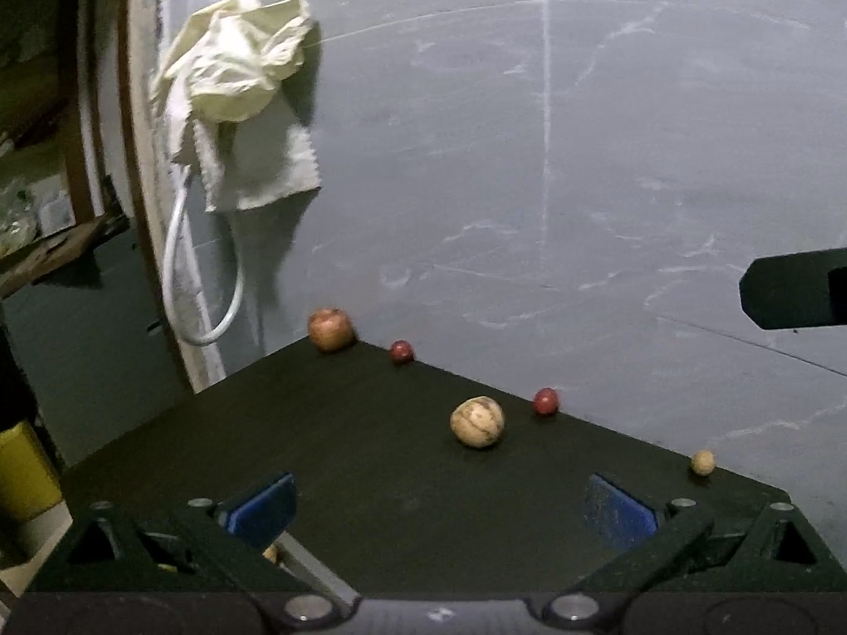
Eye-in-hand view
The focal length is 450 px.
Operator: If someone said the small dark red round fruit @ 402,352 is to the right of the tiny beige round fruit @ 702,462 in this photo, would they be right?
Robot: no
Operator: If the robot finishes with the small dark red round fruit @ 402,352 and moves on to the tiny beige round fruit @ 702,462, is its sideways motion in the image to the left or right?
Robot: right
